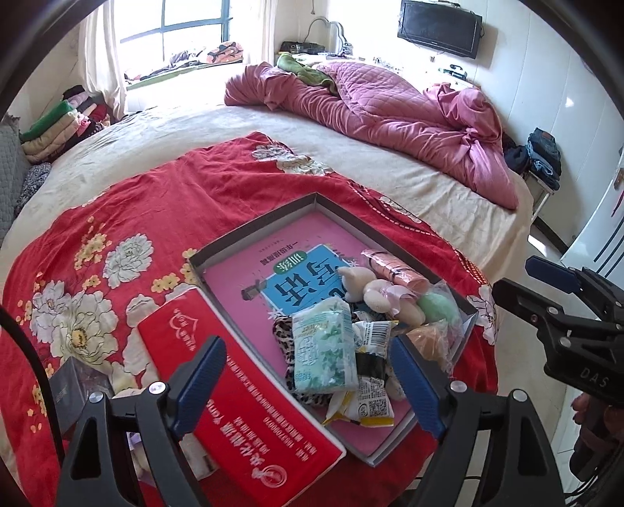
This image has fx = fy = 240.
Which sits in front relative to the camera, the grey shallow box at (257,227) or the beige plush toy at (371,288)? the beige plush toy
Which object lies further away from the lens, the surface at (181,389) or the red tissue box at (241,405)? the red tissue box at (241,405)
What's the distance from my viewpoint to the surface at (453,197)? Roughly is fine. 0.47 meters
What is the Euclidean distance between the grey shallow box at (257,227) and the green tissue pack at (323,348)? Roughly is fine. 0.21 meters
